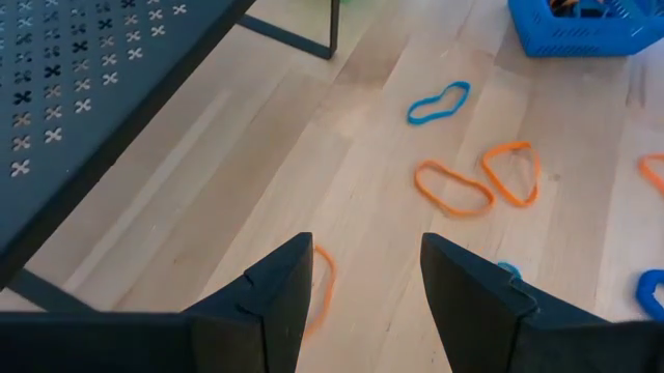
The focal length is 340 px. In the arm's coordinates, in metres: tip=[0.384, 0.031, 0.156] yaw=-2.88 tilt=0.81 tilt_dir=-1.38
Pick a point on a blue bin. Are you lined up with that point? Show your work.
Blue bin: at (556, 36)
Going straight down, the gripper lands at: (334, 310)
Error right in the image ≈ 0.224 m
Error up in the image ≈ 0.258 m
Image right, in the arm's axes = (cos(yaw), sin(yaw)) = (cos(-2.88), sin(-2.88)) = (-0.966, -0.259)
Image up, in the arm's axes = (-sin(yaw), cos(yaw)) = (0.259, -0.966)
Move = error right × image right + error up × image up = 0.224 × (-0.966, -0.259) + 0.258 × (0.259, -0.966) = (-0.150, -0.307) m
New position = tip + move = (0.384, 0.031) + (-0.150, -0.307) = (0.234, -0.276) m
Length of the move = √((-0.150)² + (-0.307)²) = 0.342 m
Lined up (within 0.02 m)? 0.342 ≥ 0.02, so no
